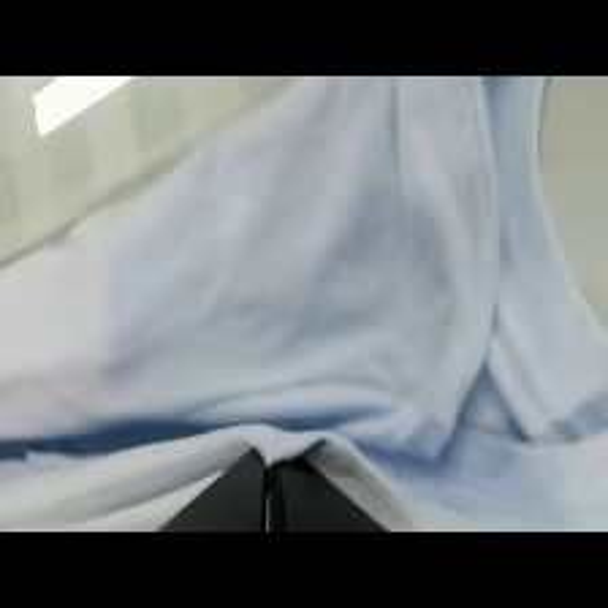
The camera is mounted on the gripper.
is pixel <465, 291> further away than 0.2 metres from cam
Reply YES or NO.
YES
